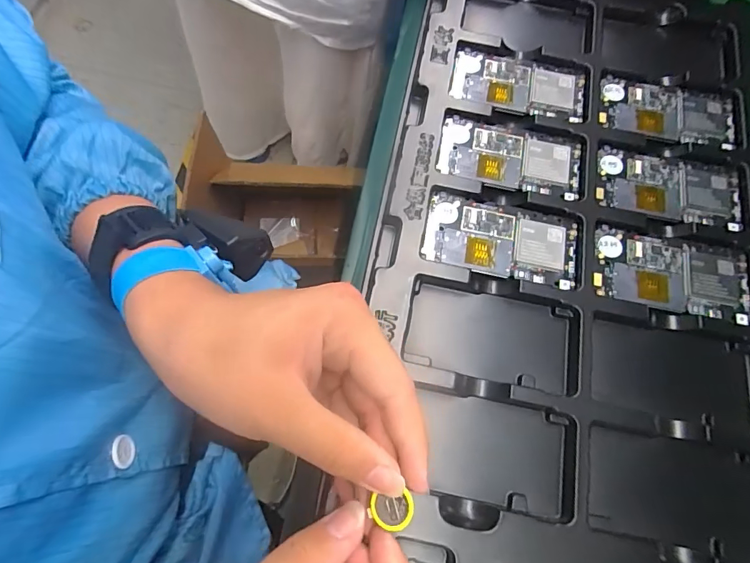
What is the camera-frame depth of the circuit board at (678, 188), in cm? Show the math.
Edge pixels: (598, 175), (741, 200)
Real span across the line of sight ≈ 13.0 cm
Apparent span = √((741 - 598)² + (200 - 175)²) = 145 px
Focal length ≈ 430 px
Distance from the camera = focal length × real span / apparent span = 430 × 13.0 / 145 = 38.6 cm
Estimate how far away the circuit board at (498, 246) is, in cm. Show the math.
Edge pixels: (425, 224), (576, 257)
Real span across the line of sight ≈ 12.9 cm
Apparent span = √((576 - 425)² + (257 - 224)²) = 155 px
Distance from the camera = focal length × real span / apparent span = 430 × 12.9 / 155 = 35.8 cm
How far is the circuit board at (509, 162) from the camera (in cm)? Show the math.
Edge pixels: (439, 142), (580, 173)
Real span across the line of sight ≈ 13.0 cm
Apparent span = √((580 - 439)² + (173 - 142)²) = 144 px
Distance from the camera = focal length × real span / apparent span = 430 × 13.0 / 144 = 38.8 cm
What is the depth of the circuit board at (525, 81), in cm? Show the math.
Edge pixels: (452, 72), (584, 99)
Real span across the line of sight ≈ 12.9 cm
Apparent span = √((584 - 452)² + (99 - 72)²) = 135 px
Distance from the camera = focal length × real span / apparent span = 430 × 12.9 / 135 = 41.1 cm
